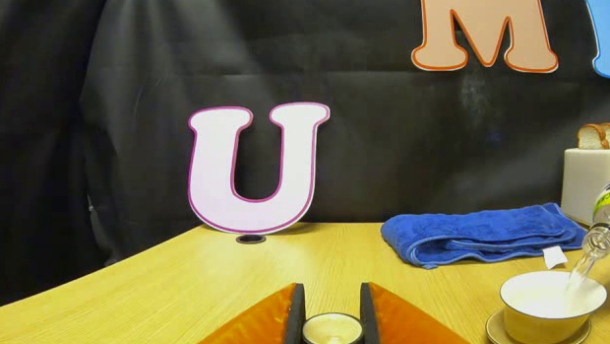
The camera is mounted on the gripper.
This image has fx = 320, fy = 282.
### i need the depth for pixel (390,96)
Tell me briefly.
Around 25.1 inches.

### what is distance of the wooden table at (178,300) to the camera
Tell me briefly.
It's about 12.8 inches away.

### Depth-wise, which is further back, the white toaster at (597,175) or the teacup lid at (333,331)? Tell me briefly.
the white toaster

